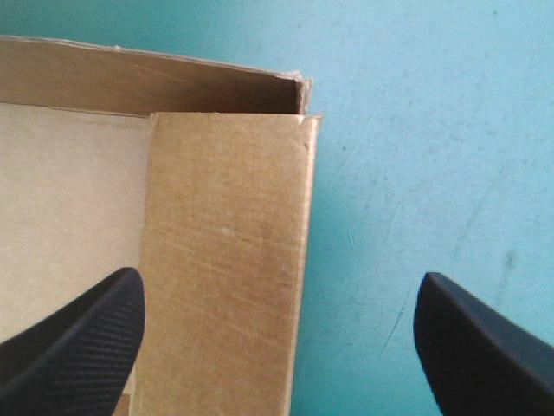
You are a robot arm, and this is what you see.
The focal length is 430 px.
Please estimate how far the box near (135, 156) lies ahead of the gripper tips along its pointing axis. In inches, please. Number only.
6.1
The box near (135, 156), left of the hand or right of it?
left
